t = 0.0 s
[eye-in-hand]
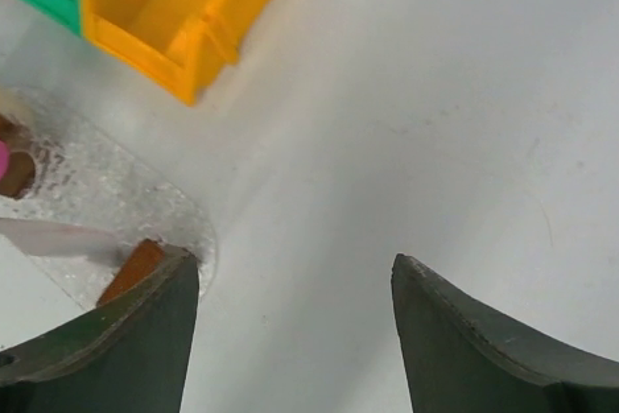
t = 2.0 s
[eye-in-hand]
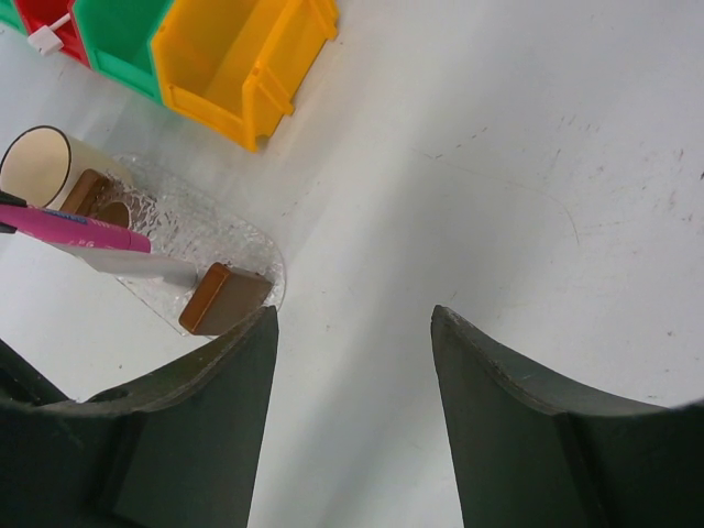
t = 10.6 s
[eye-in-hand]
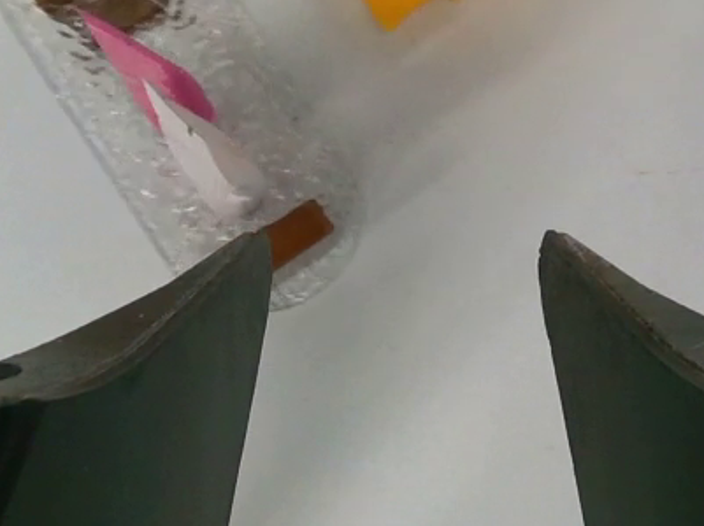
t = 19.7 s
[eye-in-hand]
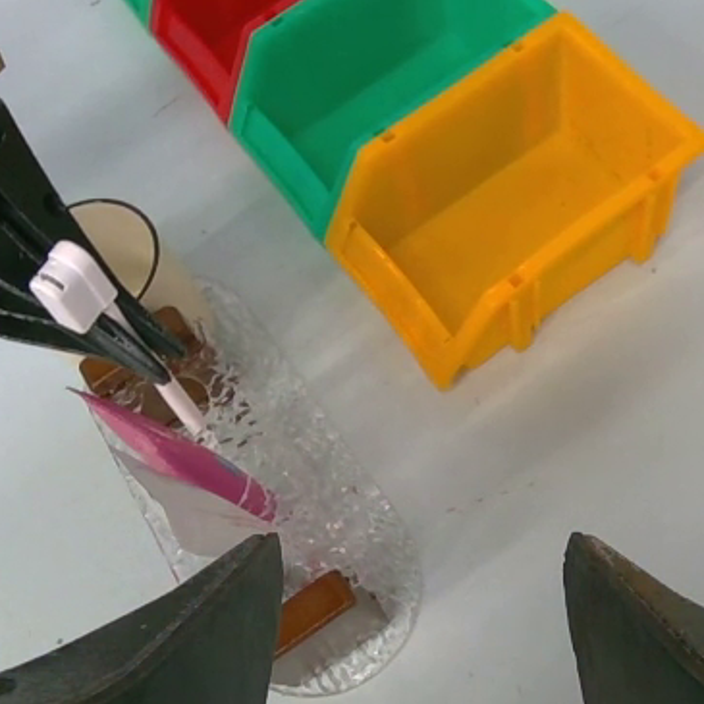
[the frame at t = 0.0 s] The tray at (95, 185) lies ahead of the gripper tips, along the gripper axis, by 0.218 m.
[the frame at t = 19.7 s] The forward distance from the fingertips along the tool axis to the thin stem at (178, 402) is 0.158 m.
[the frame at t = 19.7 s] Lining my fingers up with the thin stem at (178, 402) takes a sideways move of 0.112 m left.
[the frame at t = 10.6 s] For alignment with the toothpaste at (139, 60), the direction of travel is left.
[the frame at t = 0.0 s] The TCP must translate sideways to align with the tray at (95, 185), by 0.175 m left.
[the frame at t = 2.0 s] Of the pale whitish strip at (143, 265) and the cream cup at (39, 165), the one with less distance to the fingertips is the pale whitish strip.
